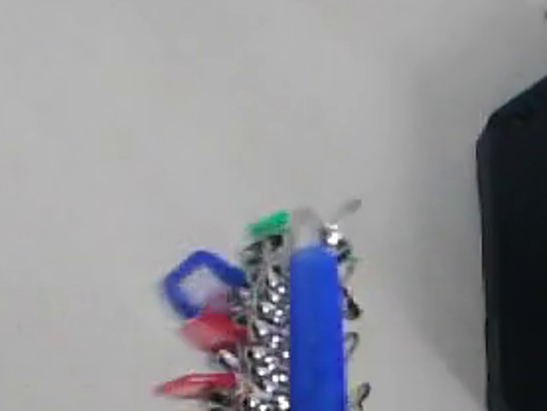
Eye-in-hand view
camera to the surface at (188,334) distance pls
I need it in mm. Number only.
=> 521
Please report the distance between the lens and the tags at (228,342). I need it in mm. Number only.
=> 520
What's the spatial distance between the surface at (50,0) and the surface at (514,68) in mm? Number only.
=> 302
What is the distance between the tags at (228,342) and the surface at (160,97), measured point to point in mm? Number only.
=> 167
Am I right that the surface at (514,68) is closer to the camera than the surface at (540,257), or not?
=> No
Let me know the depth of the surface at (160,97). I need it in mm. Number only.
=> 601
